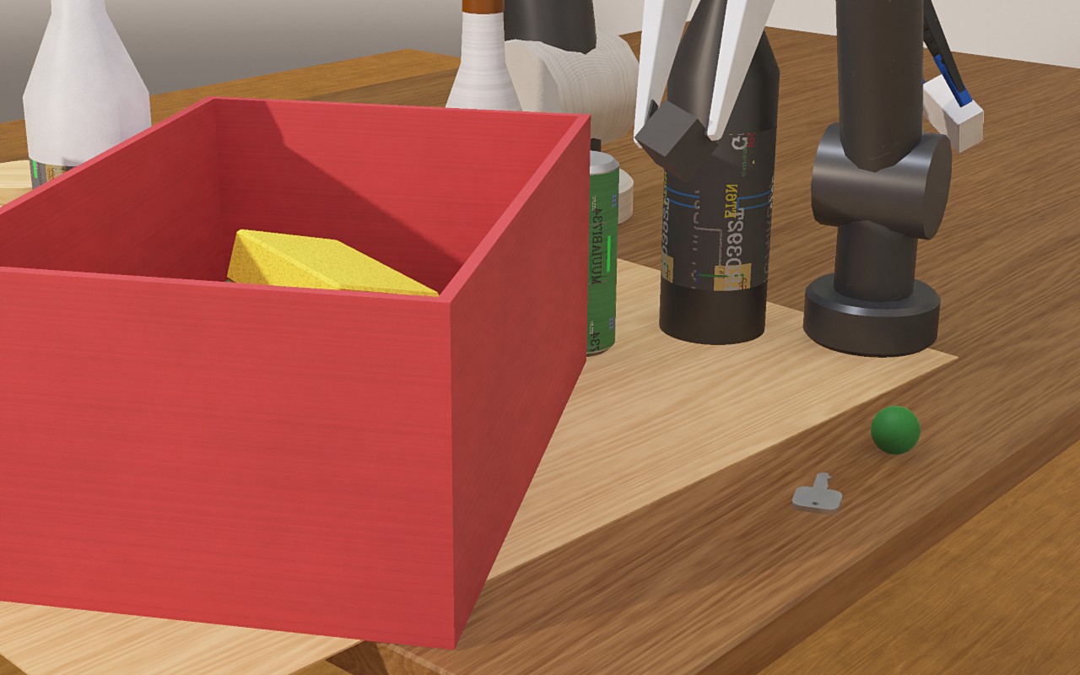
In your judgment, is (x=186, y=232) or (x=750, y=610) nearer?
(x=750, y=610)

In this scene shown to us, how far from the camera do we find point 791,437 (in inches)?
38.76

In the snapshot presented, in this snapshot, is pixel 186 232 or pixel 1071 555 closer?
pixel 186 232

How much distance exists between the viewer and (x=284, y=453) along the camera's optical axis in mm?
731

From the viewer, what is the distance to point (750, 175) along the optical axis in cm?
109.3

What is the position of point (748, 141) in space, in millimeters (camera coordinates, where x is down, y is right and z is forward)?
(-131, 140, 1084)

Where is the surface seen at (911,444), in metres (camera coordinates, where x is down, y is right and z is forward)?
(0.063, 0.218, 0.950)

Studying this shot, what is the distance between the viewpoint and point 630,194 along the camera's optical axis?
4.647 ft

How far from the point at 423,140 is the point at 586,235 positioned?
0.124 m

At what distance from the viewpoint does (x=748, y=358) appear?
1.108 metres

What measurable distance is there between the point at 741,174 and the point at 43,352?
519 mm

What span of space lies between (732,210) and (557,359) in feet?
0.643

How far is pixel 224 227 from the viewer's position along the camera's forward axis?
3.640ft

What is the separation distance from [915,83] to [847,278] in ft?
0.476

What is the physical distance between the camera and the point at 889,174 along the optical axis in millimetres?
1073

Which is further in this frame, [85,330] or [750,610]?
[750,610]

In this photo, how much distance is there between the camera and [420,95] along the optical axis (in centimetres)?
192.2
